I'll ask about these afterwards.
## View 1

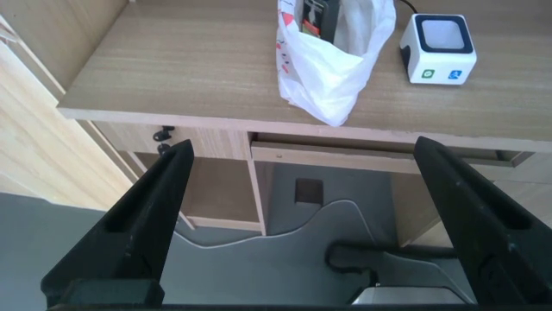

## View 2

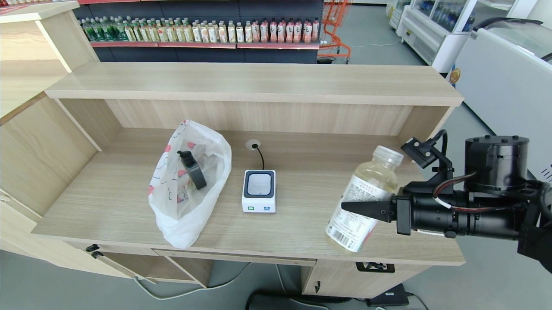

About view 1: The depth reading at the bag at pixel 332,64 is 357 millimetres.
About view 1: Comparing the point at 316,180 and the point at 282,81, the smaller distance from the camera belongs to the point at 282,81.
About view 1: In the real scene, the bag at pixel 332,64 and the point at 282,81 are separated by 104 millimetres, point to point.
